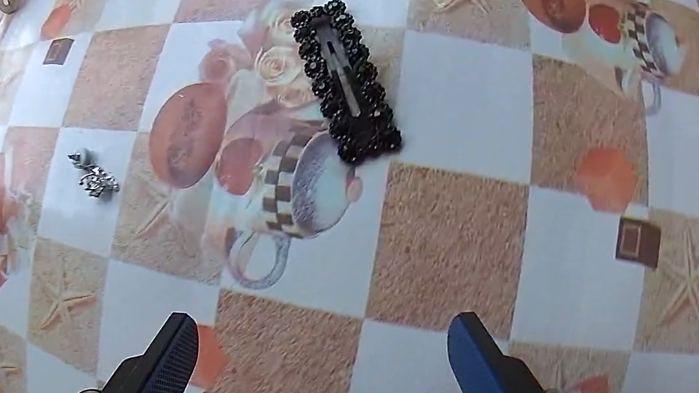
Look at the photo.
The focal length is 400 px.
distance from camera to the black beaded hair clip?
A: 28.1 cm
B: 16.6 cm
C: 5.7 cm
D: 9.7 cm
B

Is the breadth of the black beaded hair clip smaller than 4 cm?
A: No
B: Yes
B

